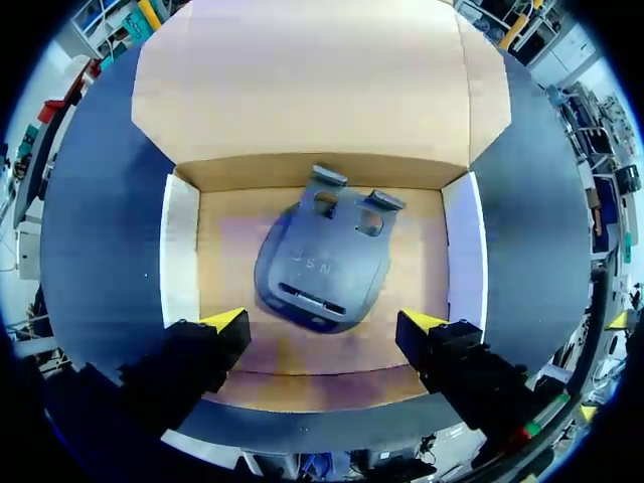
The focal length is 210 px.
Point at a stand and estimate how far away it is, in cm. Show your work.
Position in the image: (323, 256)
Endpoints: (296, 324), (353, 190)
Apparent size = √((353 - 296)² + (324 - 190)²) = 146 px
True size ≈ 8.6 cm
Distance = focal length × true size / apparent size = 210 × 8.6 / 146 = 12.4 cm
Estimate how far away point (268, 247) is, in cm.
12.5
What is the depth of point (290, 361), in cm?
12.6
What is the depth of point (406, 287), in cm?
13.4
